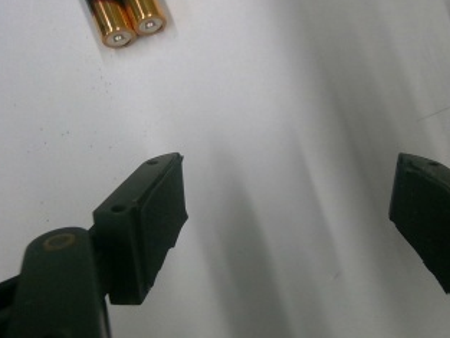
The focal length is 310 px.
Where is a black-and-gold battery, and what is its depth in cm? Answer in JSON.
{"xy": [120, 33], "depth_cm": 12.9}
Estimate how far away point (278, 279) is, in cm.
13.5
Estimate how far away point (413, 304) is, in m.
0.138
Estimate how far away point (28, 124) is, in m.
0.133
